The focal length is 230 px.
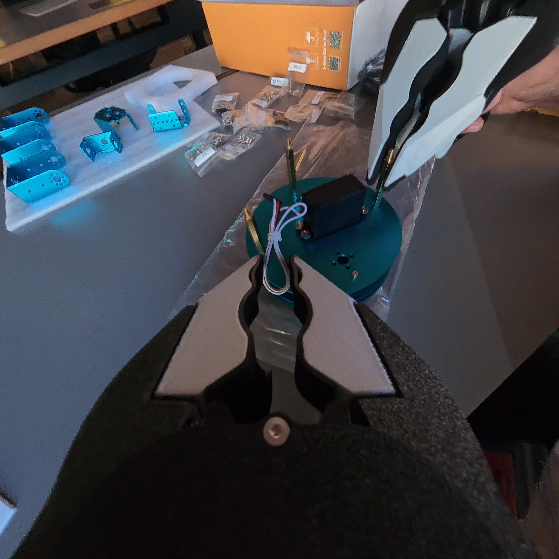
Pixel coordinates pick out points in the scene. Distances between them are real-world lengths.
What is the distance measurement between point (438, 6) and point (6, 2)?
2.21m

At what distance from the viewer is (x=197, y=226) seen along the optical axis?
262 millimetres

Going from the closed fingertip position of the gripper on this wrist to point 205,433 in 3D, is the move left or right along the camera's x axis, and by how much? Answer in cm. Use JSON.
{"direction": "left", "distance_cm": 1.6}

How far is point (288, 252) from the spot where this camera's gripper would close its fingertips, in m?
0.03

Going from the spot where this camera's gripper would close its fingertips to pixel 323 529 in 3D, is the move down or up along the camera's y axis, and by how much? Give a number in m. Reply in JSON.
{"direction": "down", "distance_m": 0.056}

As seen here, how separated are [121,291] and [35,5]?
5.353 ft

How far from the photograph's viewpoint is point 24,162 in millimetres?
322

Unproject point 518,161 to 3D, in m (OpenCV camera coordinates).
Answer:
(0.252, -0.124, 0.246)

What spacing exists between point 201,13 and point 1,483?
1446mm

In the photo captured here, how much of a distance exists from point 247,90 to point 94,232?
338mm

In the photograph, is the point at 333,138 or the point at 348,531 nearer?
the point at 348,531

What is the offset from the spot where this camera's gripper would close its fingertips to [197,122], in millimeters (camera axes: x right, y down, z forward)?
(-126, -229, 210)

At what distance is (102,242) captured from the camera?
269mm

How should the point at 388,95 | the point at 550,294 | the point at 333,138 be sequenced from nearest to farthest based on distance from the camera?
the point at 388,95
the point at 550,294
the point at 333,138

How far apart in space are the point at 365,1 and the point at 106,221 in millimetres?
415

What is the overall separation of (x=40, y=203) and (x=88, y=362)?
258mm

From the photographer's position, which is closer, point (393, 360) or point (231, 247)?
point (393, 360)

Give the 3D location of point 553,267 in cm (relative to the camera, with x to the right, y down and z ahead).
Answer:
(22.1, -1.0, 18.9)

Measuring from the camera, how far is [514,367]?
0.16 meters

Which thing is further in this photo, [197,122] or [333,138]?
[197,122]

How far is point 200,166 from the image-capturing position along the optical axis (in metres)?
0.31

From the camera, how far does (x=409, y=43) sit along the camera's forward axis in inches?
6.04

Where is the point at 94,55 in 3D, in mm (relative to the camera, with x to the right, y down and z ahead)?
(-693, -840, 880)

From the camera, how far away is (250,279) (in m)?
0.11

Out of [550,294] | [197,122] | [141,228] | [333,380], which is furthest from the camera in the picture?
[197,122]

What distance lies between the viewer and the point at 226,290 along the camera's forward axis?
102 millimetres

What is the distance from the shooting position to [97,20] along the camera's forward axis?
784 millimetres
